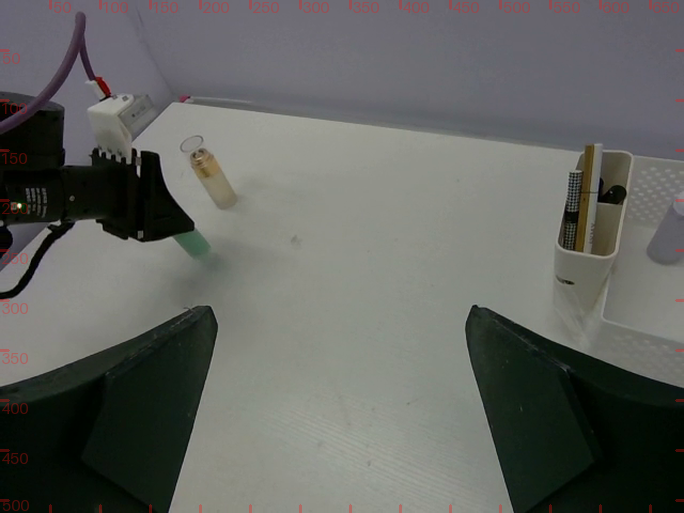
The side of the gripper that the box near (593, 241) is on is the right.
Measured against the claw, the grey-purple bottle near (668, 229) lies right.
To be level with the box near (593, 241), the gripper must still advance 170 mm.
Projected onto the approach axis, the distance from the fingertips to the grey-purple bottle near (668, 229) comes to 212 mm.
